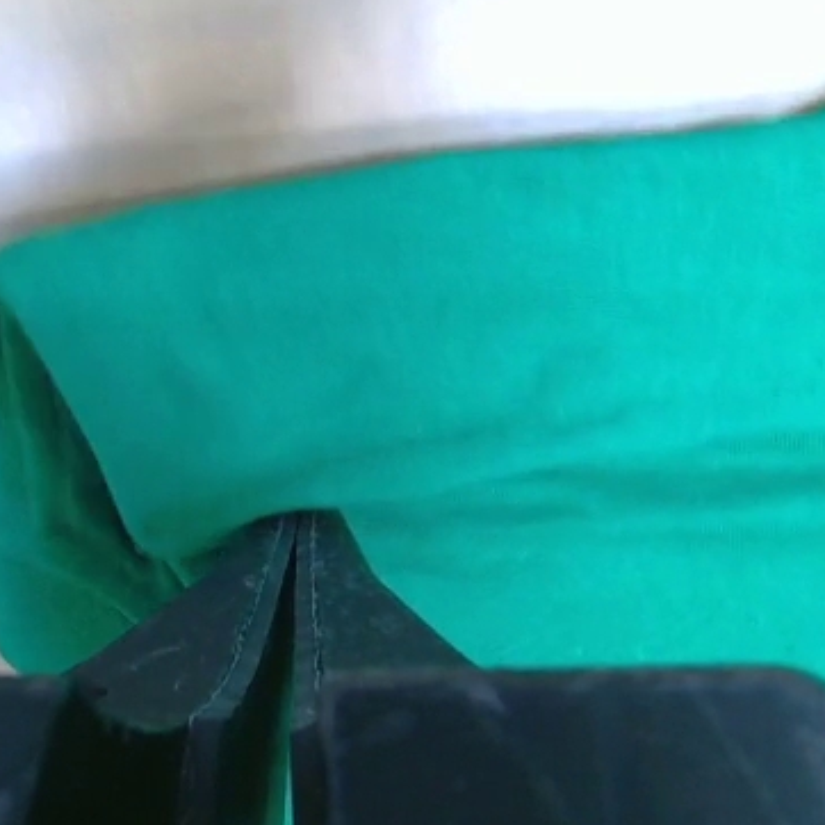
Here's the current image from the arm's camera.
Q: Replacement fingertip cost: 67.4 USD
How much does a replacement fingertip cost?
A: A replacement fingertip costs 67.4 USD.
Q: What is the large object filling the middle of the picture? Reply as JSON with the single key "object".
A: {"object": "green cloth"}
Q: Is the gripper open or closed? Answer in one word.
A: Closed
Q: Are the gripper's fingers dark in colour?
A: Yes, they are.
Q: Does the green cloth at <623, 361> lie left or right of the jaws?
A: Right
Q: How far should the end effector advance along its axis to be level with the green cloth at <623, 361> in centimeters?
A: Roughly 2.1 centimetres
